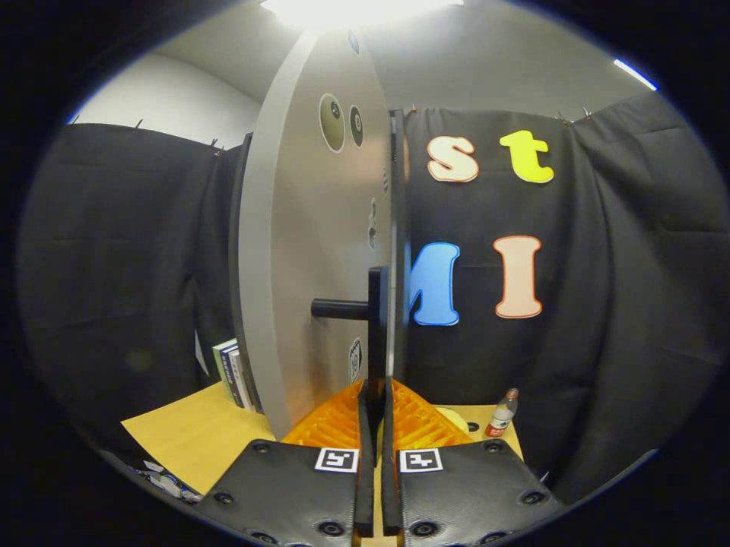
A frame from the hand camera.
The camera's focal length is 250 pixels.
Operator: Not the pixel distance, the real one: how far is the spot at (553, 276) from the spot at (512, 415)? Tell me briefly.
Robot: About 17.3 inches.
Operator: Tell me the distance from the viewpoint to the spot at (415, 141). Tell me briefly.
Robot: The depth is 26.9 inches.
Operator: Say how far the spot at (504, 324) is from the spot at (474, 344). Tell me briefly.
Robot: Approximately 4.3 inches.
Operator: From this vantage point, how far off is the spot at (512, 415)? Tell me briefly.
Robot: That's 15.7 inches.
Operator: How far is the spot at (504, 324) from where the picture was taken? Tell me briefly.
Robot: Roughly 23.7 inches.
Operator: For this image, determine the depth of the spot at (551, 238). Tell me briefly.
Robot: I'd estimate 21.6 inches.
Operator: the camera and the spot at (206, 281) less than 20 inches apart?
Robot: no
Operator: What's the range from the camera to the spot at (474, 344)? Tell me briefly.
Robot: Roughly 24.9 inches from the viewpoint.
